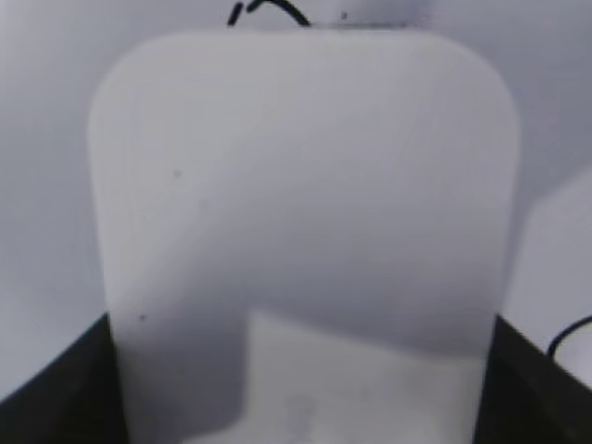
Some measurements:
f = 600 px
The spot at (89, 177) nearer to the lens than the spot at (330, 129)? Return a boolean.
False
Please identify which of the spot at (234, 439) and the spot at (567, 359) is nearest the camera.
spot at (234, 439)
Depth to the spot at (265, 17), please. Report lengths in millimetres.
146
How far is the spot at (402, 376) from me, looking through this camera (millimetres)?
97
